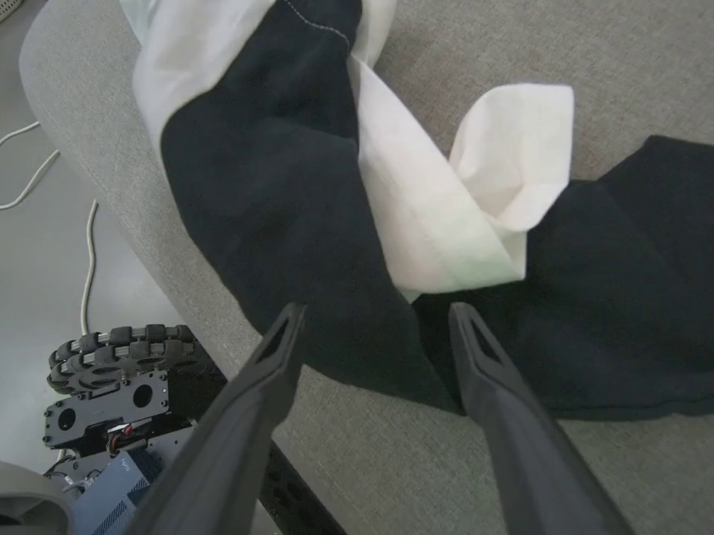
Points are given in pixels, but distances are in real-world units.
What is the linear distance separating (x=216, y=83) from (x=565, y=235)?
0.496ft

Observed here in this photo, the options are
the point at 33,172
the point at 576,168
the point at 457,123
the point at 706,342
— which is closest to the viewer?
the point at 706,342

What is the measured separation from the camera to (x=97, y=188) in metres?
0.263

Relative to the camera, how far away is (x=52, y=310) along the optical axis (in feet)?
2.682

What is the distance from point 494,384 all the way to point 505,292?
80mm

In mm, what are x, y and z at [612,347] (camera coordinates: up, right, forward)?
(-31, 97, 133)

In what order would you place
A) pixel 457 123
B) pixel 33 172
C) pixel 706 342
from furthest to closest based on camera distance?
pixel 33 172
pixel 457 123
pixel 706 342

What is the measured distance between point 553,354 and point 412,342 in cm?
6.1

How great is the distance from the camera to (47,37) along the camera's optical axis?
34.7cm

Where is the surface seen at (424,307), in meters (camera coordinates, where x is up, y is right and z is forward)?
(-0.017, 0.027, 0.149)

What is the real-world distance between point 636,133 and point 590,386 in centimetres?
10.9

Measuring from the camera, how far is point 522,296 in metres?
0.147

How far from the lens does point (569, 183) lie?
14.8cm

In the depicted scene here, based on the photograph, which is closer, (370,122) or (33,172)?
(370,122)

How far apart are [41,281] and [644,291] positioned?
109.9 centimetres

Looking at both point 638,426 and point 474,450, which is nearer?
point 638,426

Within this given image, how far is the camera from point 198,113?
0.477 ft

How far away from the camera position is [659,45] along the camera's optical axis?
159 mm

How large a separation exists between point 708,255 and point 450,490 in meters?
0.137

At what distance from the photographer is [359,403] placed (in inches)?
6.63

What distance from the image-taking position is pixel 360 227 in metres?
0.119

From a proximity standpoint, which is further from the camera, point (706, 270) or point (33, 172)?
point (33, 172)

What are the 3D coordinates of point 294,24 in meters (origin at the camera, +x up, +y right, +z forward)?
(0.096, -0.025, 0.145)
